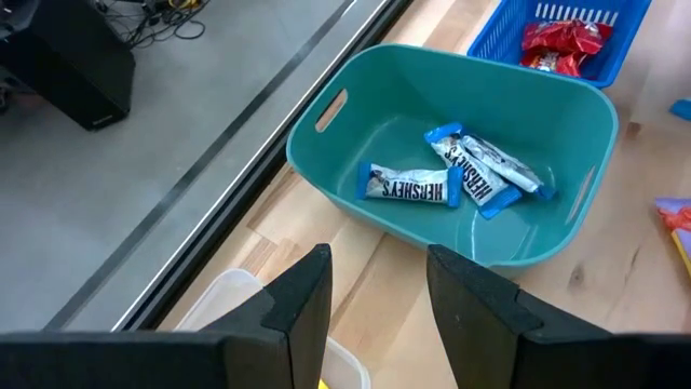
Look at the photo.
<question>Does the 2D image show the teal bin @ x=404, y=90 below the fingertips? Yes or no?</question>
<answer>No.</answer>
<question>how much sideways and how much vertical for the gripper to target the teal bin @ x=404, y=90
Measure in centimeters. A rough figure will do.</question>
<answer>4 cm right and 4 cm up, roughly.</answer>
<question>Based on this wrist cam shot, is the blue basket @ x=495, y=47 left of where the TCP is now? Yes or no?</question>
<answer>No</answer>
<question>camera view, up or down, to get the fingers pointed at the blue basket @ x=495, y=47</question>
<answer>Should be up.</answer>
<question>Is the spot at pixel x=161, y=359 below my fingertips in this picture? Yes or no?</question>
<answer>Yes.</answer>
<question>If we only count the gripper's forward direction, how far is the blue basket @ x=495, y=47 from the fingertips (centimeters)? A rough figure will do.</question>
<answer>27 cm in the pointing direction.</answer>
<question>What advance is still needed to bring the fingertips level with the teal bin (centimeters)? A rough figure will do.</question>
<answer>Close to 24 cm.</answer>
